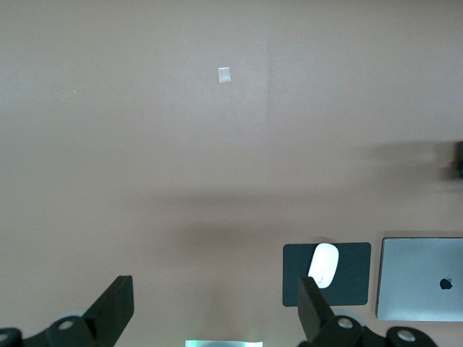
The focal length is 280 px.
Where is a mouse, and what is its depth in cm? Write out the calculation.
Position in the image: (323, 264)
Edges: (311, 261), (336, 269)
Size in the image = √((336 - 311)² + (269 - 261)²) = 26 px
Physical size ≈ 6.0 cm
Distance = focal length · physical size / size in the image = 280 · 6.0 / 26 = 64.6 cm
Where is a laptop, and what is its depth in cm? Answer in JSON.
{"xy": [420, 288], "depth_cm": 67.3}
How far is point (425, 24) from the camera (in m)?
0.570
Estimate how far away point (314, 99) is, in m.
0.599
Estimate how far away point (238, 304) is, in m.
0.691
